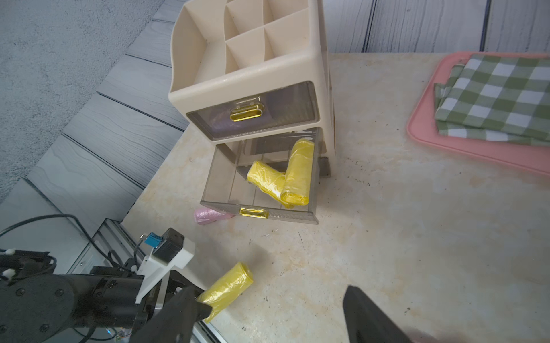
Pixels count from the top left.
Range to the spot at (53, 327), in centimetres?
About 18.4 centimetres.

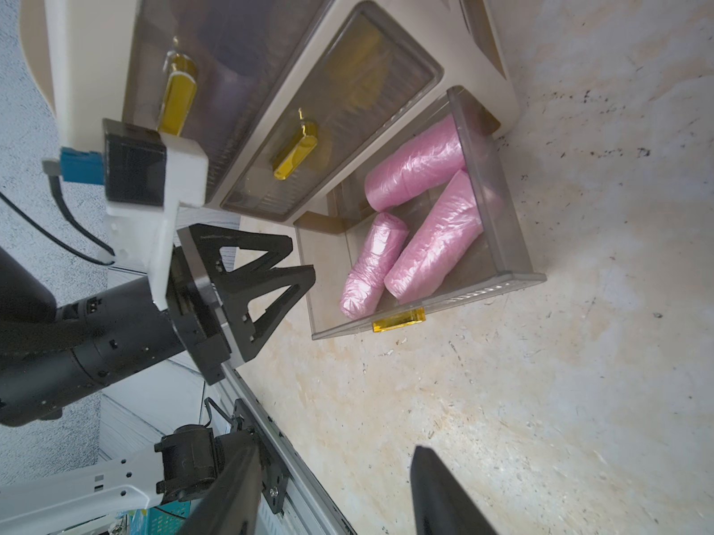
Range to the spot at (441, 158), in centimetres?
About 21.8 centimetres.

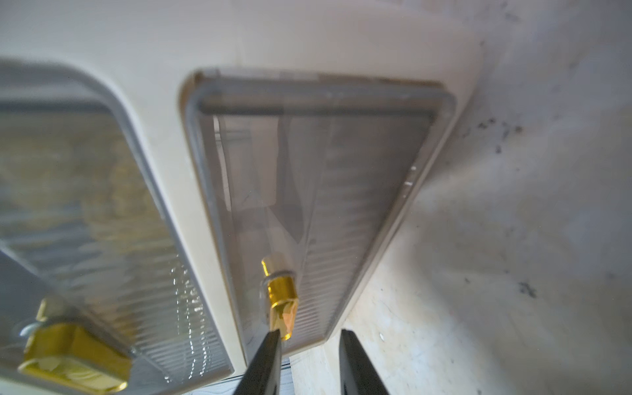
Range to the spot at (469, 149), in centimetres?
About 6.9 centimetres.

